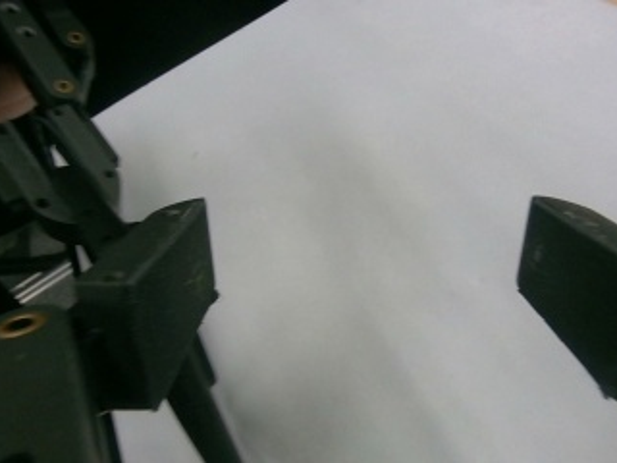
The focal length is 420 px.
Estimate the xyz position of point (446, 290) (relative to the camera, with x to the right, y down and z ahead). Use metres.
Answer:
(0.086, 0.037, 0.255)

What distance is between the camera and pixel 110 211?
0.15 metres

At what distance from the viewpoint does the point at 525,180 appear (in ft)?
0.91

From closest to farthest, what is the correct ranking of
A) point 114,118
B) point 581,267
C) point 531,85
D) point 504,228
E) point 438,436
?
point 581,267 < point 438,436 < point 504,228 < point 531,85 < point 114,118

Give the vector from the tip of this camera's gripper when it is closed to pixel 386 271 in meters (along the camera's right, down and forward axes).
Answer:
(0.036, 0.020, 0.164)

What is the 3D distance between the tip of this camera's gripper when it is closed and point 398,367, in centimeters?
15.3

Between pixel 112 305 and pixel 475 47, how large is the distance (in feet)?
1.26

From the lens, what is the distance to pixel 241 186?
1.184 ft

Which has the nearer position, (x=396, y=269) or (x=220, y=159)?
(x=396, y=269)

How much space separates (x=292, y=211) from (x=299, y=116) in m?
0.10

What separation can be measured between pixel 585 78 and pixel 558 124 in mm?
51

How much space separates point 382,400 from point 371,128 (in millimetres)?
215

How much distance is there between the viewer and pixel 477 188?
286 millimetres

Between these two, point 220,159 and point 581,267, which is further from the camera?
point 220,159

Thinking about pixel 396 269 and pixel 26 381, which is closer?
pixel 26 381

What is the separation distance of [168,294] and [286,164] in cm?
28.6

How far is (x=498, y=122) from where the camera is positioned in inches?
12.18

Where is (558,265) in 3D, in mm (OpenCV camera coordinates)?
(52, 7, 84)

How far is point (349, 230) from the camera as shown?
0.991 ft

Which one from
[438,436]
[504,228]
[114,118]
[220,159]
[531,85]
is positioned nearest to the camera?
[438,436]

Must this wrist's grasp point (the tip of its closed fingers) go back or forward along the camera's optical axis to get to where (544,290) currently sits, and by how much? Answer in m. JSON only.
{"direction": "back", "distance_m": 0.023}

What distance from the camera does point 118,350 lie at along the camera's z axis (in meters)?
0.07

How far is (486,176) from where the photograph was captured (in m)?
0.29

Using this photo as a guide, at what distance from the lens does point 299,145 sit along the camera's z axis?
1.197 feet

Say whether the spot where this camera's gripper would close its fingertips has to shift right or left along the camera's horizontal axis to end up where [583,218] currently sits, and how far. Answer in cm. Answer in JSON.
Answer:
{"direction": "right", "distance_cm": 4.0}

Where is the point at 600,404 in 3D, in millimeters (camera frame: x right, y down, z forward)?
(146, 86, 198)

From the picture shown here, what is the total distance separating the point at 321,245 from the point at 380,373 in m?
0.10
